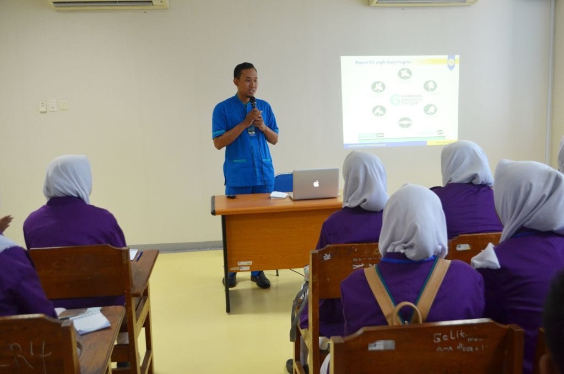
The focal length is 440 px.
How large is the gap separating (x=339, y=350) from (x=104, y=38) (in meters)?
4.49

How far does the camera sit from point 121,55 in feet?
15.1

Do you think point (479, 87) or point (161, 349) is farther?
point (479, 87)

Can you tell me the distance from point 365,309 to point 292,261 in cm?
203

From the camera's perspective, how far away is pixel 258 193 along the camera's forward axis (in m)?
3.66

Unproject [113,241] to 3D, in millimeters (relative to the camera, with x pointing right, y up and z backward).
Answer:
(-779, -251, -2053)

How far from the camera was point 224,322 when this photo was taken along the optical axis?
3.05 metres

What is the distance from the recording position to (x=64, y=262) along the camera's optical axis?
5.57ft

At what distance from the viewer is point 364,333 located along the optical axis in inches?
39.4

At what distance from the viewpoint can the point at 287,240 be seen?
3.20 m

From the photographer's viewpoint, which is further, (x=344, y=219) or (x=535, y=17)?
(x=535, y=17)

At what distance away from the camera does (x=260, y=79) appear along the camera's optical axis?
480cm

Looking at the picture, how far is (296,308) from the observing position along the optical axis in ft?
7.00

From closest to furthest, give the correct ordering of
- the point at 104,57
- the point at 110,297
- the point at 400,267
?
the point at 400,267 → the point at 110,297 → the point at 104,57

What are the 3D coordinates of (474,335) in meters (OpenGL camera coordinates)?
(0.46, -0.35, -1.05)

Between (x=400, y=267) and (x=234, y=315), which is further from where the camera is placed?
(x=234, y=315)

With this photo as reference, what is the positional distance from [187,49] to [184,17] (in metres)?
0.32

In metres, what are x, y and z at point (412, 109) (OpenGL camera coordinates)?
(1.50, 0.89, -5.11)

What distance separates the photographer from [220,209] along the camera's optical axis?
3014mm

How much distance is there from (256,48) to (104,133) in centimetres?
184

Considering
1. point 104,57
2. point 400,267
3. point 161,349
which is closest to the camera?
point 400,267

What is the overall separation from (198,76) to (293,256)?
8.00 ft

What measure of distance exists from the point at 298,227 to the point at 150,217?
7.39 ft
